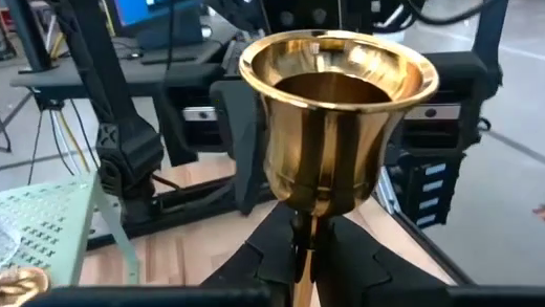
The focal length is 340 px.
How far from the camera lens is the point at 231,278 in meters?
0.060

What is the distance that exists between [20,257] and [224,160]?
418 millimetres

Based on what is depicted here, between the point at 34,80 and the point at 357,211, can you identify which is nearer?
the point at 357,211

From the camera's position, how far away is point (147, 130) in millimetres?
486

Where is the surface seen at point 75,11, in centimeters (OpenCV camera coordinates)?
(-21.8, -15.8, 37.5)

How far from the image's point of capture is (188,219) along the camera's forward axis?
21.13 inches

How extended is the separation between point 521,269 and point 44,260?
5.449 ft

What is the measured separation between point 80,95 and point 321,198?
0.891 metres

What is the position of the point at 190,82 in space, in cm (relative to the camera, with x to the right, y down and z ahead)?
(-5.0, -4.3, 20.7)

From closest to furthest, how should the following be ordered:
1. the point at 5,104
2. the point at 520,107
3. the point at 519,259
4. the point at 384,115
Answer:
the point at 384,115, the point at 519,259, the point at 520,107, the point at 5,104

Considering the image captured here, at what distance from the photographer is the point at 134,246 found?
0.505 metres

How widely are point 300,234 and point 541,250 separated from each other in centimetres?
181.2

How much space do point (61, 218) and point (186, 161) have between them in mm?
394

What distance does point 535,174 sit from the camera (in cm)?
187.4

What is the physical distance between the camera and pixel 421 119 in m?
0.199

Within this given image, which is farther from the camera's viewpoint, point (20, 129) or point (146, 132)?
point (20, 129)

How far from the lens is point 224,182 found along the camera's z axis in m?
0.591

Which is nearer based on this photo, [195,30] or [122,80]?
[122,80]

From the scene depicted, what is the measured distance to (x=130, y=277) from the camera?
453mm

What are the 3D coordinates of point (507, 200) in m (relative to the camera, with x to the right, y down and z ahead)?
(1.202, 0.241, 1.717)

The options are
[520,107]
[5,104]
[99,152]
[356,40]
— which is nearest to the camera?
[356,40]

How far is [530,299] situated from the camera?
1.36 inches

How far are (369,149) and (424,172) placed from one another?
63.4cm
